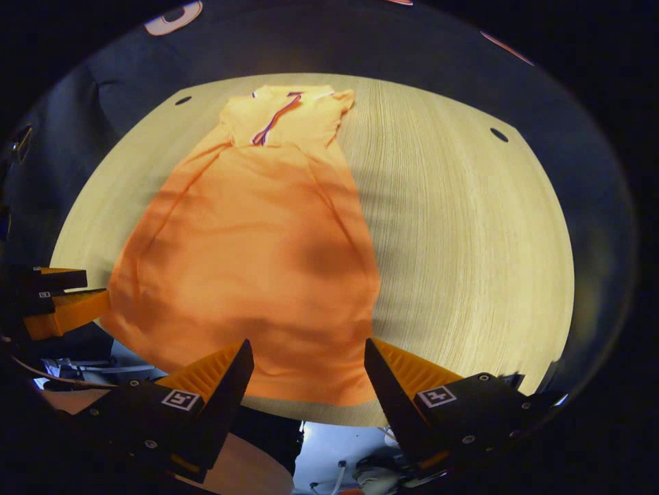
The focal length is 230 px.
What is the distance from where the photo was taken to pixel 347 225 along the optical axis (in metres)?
0.219

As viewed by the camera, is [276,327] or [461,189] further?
[461,189]

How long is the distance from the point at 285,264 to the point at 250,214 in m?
0.073

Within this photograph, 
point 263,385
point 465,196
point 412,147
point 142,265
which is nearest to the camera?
point 263,385

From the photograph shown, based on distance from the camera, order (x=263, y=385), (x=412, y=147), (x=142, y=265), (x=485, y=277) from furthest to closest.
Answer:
(x=412, y=147)
(x=485, y=277)
(x=142, y=265)
(x=263, y=385)

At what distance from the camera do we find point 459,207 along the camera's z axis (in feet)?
0.815

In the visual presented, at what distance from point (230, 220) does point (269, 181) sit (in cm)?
6.7

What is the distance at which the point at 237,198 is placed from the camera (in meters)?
0.223

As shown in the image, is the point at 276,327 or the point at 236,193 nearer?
the point at 276,327

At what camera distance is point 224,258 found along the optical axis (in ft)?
0.642

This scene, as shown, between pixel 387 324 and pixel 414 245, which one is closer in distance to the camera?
pixel 387 324

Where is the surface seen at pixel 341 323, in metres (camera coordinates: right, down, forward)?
(0.012, 0.076, 0.184)

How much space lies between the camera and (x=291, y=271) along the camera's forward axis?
19.7 cm

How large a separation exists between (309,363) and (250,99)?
49.3 centimetres

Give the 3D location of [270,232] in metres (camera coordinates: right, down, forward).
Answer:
(-0.058, -0.017, 0.210)

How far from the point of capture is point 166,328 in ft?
0.534

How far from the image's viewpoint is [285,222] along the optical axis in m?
0.215

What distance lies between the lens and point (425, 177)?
26.5 centimetres

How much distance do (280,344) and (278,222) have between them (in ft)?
0.436

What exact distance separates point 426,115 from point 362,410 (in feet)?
1.806

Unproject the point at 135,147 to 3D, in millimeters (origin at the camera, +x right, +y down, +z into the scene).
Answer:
(-428, -270, 298)

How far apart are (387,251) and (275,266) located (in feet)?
0.368

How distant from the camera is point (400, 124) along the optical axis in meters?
0.318
